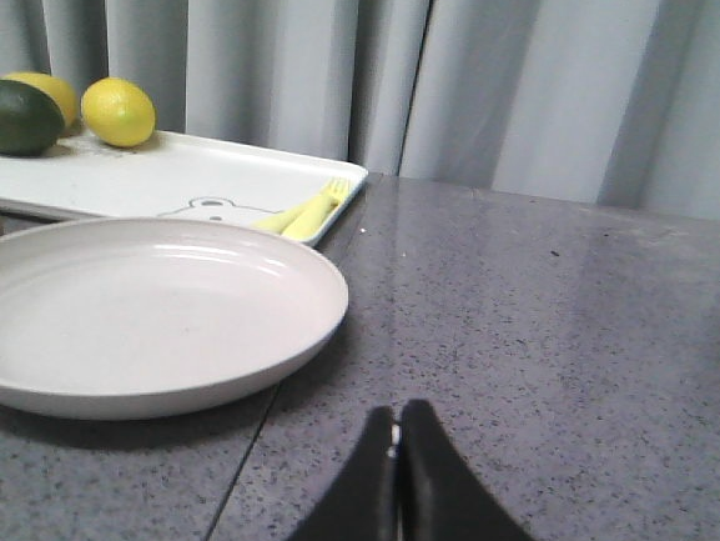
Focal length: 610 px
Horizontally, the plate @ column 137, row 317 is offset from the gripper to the left.
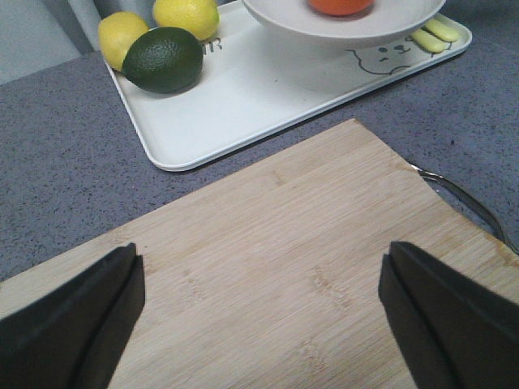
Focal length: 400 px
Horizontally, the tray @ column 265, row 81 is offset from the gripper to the right.
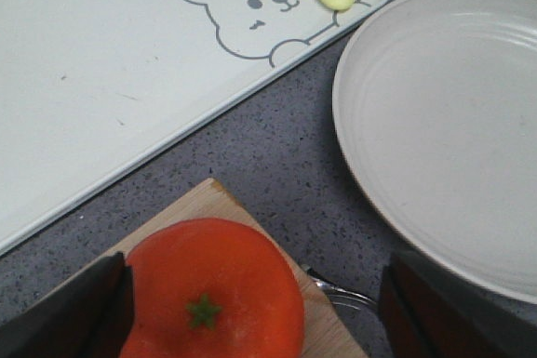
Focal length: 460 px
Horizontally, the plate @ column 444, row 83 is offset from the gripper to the right.
